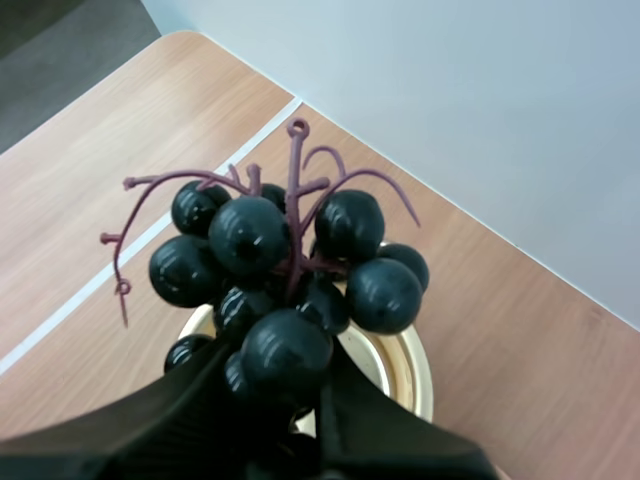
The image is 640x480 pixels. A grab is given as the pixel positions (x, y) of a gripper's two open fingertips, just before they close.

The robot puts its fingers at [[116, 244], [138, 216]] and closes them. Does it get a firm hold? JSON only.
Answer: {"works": false, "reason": "too_narrow"}

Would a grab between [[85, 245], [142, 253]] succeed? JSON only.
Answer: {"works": true}

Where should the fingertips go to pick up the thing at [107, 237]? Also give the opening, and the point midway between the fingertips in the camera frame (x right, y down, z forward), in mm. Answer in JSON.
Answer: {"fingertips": [[113, 227], [142, 233]], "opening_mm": 34, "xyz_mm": [-189, -13, 374]}

